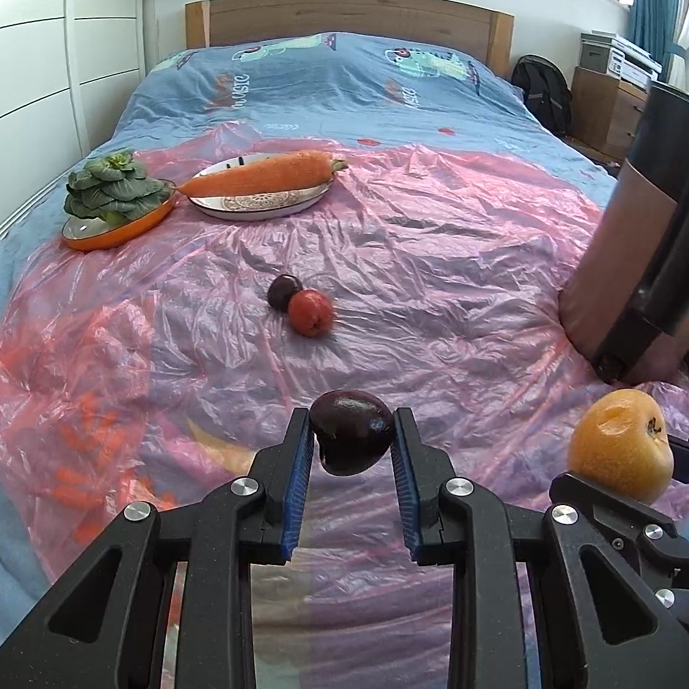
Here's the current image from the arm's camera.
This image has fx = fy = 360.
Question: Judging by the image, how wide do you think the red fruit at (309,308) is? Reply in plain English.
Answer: 3.1 cm wide.

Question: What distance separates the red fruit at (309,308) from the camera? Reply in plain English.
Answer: Roughly 24.6 cm from the viewpoint.

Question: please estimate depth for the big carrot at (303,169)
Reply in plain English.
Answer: I'd say 40.4 cm.

